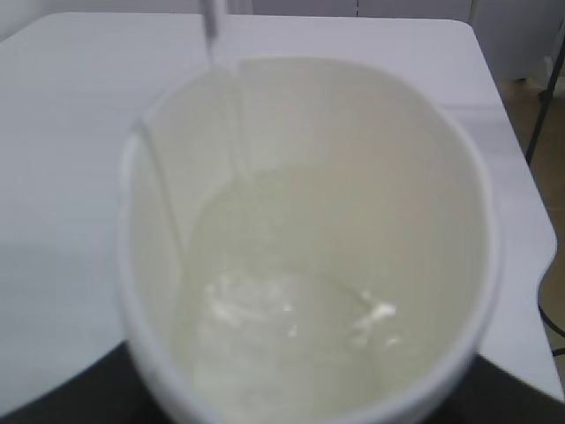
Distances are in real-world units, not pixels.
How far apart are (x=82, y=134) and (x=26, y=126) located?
56 millimetres

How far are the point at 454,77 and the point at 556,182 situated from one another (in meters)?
1.032

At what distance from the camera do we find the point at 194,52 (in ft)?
1.579

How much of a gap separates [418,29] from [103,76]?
352 mm

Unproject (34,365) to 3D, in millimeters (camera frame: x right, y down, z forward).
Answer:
(-119, 81, 211)

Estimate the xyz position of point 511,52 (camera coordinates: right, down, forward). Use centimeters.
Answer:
(77.5, -49.1, 148.3)

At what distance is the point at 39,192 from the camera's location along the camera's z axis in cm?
30.9

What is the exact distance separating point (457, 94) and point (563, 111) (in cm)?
139.7

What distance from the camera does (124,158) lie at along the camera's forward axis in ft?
1.099

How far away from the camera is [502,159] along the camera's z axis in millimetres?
315

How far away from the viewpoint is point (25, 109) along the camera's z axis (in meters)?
0.398

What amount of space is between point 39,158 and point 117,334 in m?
0.186

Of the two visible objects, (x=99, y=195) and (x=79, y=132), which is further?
(x=79, y=132)

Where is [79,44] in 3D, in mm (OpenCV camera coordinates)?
(-236, -178, 509)

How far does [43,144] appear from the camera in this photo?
35.4cm

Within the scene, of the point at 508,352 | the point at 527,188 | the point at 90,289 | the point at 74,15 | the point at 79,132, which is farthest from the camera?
the point at 74,15

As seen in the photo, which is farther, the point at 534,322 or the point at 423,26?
the point at 423,26

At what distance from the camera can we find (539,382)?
194 mm

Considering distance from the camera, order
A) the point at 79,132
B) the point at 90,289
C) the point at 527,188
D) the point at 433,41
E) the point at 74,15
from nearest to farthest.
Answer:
the point at 90,289 < the point at 527,188 < the point at 79,132 < the point at 433,41 < the point at 74,15

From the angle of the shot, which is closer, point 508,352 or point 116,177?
point 508,352

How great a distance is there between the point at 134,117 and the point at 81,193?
0.102 metres

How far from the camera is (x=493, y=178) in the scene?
29.9 cm

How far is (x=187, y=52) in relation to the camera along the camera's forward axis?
0.482 m
